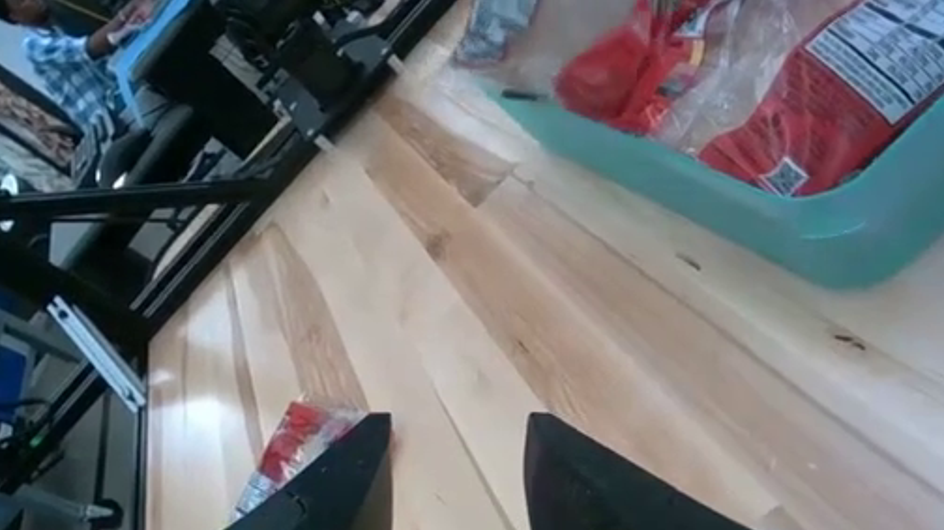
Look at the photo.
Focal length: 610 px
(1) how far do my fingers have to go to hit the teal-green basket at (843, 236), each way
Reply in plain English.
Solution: Roughly 12.8 cm to the right, 1.9 cm up and 9.7 cm forward.
